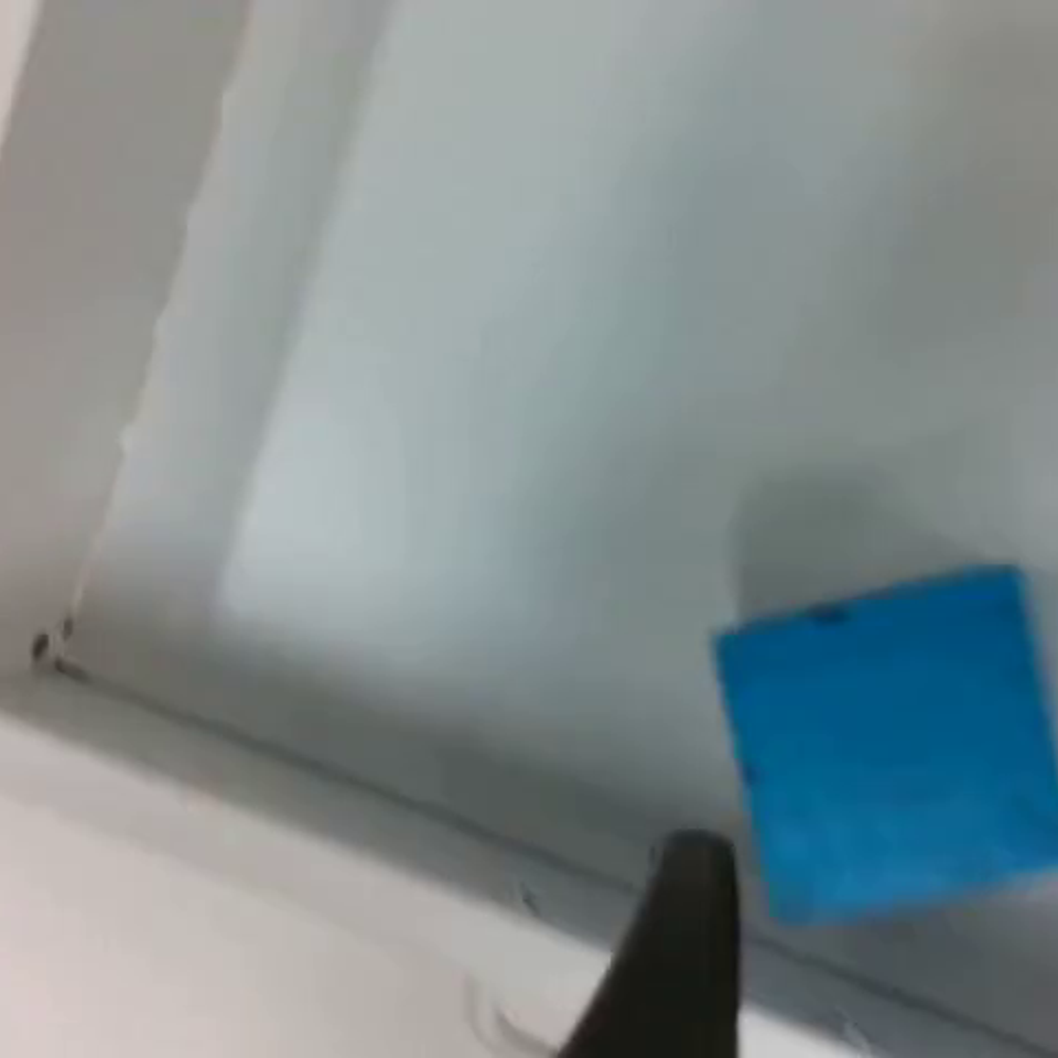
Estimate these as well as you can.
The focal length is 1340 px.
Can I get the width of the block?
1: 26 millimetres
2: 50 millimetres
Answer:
2
